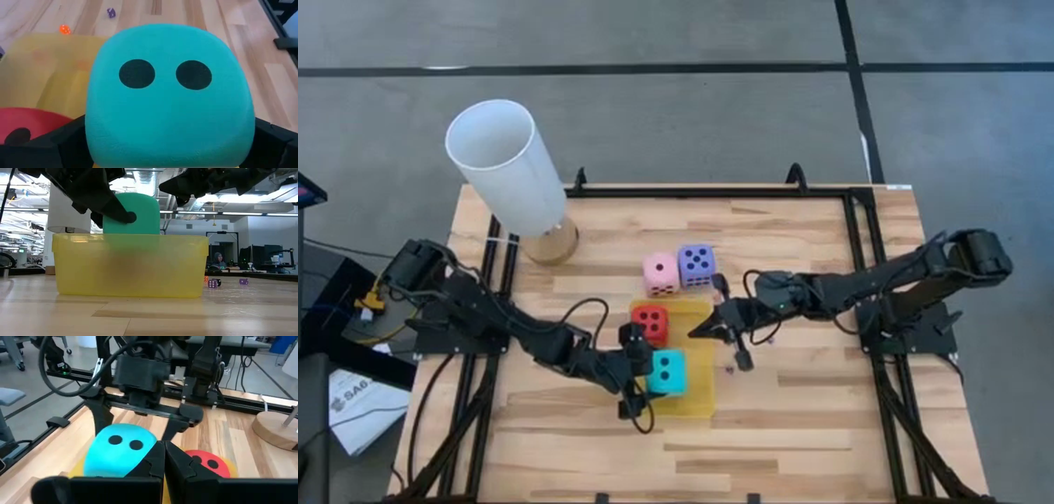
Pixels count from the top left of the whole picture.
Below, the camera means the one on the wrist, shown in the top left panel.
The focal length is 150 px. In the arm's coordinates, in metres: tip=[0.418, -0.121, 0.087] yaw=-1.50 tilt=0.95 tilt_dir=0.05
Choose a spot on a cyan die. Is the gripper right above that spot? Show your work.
Cyan die: at (170, 97)
Going straight down, the gripper lands at: (163, 111)
Offset right in the image ≈ -0.002 m
Offset up in the image ≈ -0.011 m (measured in the arm's xy plane; from this camera angle, the point appears above the landing spot)
Image right, in the arm's axes = (cos(yaw), sin(yaw)) = (cos(-1.50), sin(-1.50)) = (0.071, -0.997)
Image up, in the arm's axes = (-sin(yaw), cos(yaw)) = (0.997, 0.071)
Move = offset right · image right + offset up · image up = -0.002 · (0.071, -0.997) + (-0.011) · (0.997, 0.071) = (-0.011, 0.001) m
Goal = tip + move = (0.418, -0.121) + (-0.011, 0.001) = (0.407, -0.120) m
Length of the move = √((-0.011)² + 0.001²) = 0.011 m
Lined up (within 0.02 m)? 0.011 < 0.02, so yes
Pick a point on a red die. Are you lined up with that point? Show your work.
Red die: at (28, 128)
Going straight down, the gripper lands at: (163, 111)
Offset right in the image ≈ -0.105 m
Offset up in the image ≈ -0.009 m
Image right, in the arm's axes = (cos(yaw), sin(yaw)) = (cos(-1.50), sin(-1.50)) = (0.071, -0.997)
Image up, in the arm's axes = (-sin(yaw), cos(yaw)) = (0.997, 0.071)
Move = offset right · image right + offset up · image up = -0.105 · (0.071, -0.997) + (-0.009) · (0.997, 0.071) = (-0.016, 0.104) m
Goal = tip + move = (0.418, -0.121) + (-0.016, 0.104) = (0.402, -0.017) m
Length of the move = √((-0.016)² + 0.104²) = 0.105 m
Lined up (within 0.02 m)? 0.105 ≥ 0.02, so no
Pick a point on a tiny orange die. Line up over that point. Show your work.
Tiny orange die: at (65, 30)
Going straight down, the gripper lands at: (163, 111)
Offset right in the image ≈ -0.164 m
Offset up in the image ≈ 0.192 m
Image right, in the arm's axes = (cos(yaw), sin(yaw)) = (cos(-1.50), sin(-1.50)) = (0.071, -0.997)
Image up, in the arm's axes = (-sin(yaw), cos(yaw)) = (0.997, 0.071)
Move = offset right · image right + offset up · image up = -0.164 · (0.071, -0.997) + 0.192 · (0.997, 0.071) = (0.180, 0.177) m
Goal = tip + move = (0.418, -0.121) + (0.180, 0.177) = (0.598, 0.056) m
Length of the move = √(0.180² + 0.177²) = 0.252 m
Lined up before moving (within 0.02 m)? 0.252 ≥ 0.02, so no
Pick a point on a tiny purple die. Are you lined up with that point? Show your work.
Tiny purple die: at (110, 13)
Going straight down, the gripper lands at: (163, 111)
Offset right in the image ≈ -0.087 m
Offset up in the image ≈ 0.245 m
Image right, in the arm's axes = (cos(yaw), sin(yaw)) = (cos(-1.50), sin(-1.50)) = (0.071, -0.997)
Image up, in the arm's axes = (-sin(yaw), cos(yaw)) = (0.997, 0.071)
Move = offset right · image right + offset up · image up = -0.087 · (0.071, -0.997) + 0.245 · (0.997, 0.071) = (0.238, 0.104) m
Goal = tip + move = (0.418, -0.121) + (0.238, 0.104) = (0.656, -0.017) m
Length of the move = √(0.238² + 0.104²) = 0.260 m
Lined up (within 0.02 m)? 0.260 ≥ 0.02, so no
